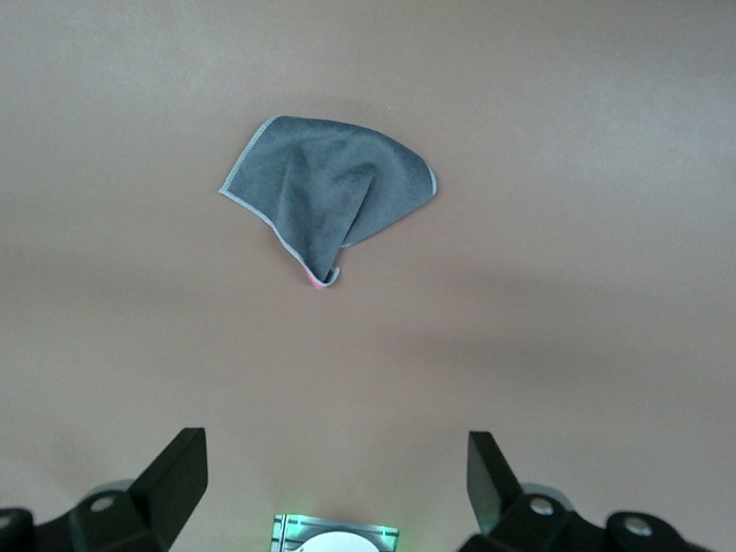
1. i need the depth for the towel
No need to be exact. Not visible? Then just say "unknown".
It's 54 cm away.
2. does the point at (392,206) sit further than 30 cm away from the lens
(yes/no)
Yes.
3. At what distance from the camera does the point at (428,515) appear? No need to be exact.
Somewhere near 69 cm.
